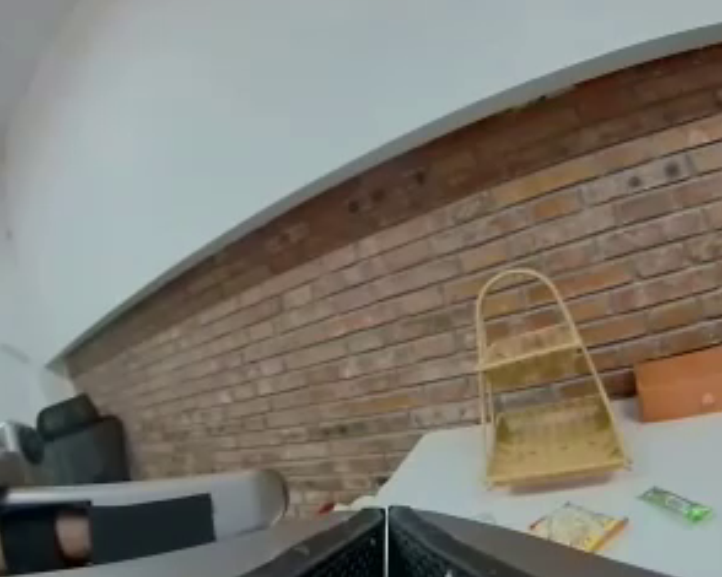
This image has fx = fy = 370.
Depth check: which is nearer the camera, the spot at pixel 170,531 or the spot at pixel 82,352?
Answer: spot at pixel 170,531
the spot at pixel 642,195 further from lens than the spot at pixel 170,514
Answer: Yes.
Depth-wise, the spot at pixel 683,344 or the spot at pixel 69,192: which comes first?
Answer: spot at pixel 683,344
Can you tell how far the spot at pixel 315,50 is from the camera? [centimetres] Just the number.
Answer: 82.4
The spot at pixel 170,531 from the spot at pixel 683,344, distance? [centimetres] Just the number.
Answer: 90.4
